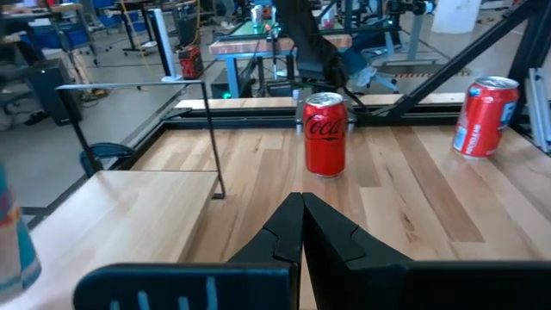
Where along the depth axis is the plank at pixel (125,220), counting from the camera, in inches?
13.1 in
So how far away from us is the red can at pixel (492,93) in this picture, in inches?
16.1 in
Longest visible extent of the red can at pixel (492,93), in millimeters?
130 mm
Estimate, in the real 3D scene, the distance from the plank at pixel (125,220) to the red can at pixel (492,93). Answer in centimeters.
53.6 cm
